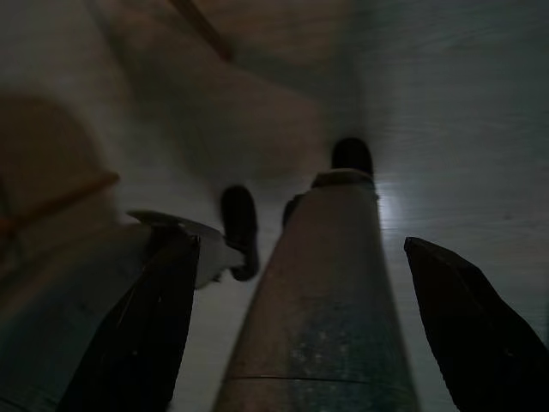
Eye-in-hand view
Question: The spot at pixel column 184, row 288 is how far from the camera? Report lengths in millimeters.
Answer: 94 mm

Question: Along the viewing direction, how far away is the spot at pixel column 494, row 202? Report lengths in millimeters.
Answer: 563 mm

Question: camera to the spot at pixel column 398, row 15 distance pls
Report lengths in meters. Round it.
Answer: 0.53 m

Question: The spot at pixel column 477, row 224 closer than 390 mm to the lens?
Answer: no

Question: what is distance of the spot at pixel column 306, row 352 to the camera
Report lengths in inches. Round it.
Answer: 5 in

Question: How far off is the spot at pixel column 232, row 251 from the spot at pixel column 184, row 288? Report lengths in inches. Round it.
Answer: 19 in

